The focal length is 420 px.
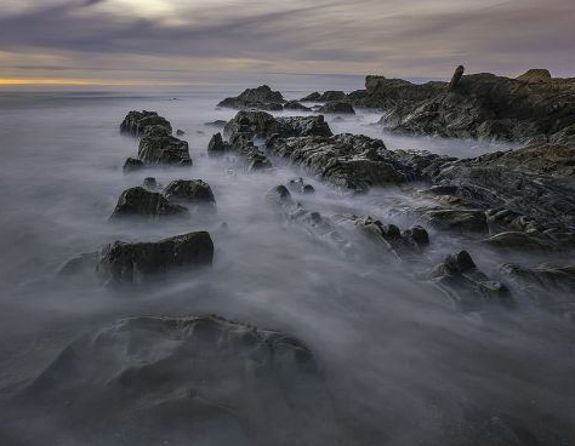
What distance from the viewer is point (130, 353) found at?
427 cm

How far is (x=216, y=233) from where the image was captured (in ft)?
27.1

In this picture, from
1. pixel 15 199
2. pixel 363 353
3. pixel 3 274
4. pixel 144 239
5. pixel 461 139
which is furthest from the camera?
pixel 461 139

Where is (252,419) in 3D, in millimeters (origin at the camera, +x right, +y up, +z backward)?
(-283, -1617, -3503)

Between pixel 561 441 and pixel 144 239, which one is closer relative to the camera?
pixel 561 441

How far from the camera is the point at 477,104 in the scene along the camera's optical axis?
2383 centimetres

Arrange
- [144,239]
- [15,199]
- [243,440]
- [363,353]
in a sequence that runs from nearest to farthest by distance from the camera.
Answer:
[243,440]
[363,353]
[144,239]
[15,199]

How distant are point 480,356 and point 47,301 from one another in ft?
17.3

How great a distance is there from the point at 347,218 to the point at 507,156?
6457mm

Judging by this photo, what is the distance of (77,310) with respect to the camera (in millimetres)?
5224

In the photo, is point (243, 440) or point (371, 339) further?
point (371, 339)

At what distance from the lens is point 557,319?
16.8 ft

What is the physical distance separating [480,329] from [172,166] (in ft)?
38.2

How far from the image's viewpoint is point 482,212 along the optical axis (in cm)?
817

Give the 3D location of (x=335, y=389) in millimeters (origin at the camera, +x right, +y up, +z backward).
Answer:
(443, -1537, -3925)

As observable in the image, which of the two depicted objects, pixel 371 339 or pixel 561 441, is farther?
pixel 371 339

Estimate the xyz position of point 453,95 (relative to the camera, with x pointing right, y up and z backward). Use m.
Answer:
(10.01, 7.74, -25.30)

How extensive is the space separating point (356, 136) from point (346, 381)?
13.4 meters

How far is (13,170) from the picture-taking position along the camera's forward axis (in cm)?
1406

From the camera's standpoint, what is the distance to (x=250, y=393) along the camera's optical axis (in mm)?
3785

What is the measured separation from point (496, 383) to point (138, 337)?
3608 mm

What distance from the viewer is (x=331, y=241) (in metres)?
7.66

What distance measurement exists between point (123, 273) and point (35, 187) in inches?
307
